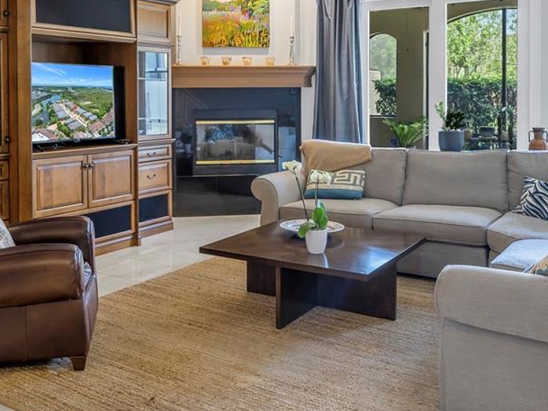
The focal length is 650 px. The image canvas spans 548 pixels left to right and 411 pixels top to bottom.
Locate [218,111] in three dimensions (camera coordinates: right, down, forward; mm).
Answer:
(-611, -1009, 6758)

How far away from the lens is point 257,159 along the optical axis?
6.94 metres

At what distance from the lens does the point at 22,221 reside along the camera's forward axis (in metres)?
4.40

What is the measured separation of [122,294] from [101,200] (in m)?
1.30

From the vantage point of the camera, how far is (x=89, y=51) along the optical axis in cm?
549

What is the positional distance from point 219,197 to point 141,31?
203 cm

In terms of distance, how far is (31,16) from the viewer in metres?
4.46

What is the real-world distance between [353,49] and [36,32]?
3295 mm

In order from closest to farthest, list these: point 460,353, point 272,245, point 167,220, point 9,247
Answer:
1. point 460,353
2. point 9,247
3. point 272,245
4. point 167,220

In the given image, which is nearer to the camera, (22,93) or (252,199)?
(22,93)

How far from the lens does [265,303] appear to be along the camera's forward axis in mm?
4131

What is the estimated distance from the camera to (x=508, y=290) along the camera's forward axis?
244cm

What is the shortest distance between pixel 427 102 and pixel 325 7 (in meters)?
1.43

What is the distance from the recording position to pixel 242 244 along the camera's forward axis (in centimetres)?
393

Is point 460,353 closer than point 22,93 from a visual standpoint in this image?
Yes

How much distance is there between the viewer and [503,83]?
615 centimetres

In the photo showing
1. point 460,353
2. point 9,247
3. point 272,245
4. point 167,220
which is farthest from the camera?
point 167,220

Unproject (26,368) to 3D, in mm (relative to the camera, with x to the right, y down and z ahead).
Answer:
(-1194, 763, 3129)

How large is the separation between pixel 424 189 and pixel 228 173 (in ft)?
7.76

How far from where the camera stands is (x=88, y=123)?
528cm

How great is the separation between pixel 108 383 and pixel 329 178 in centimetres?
275

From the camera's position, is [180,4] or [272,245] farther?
[180,4]

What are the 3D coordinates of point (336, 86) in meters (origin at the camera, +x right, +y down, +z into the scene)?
(0.62, -1.26, 6.71)
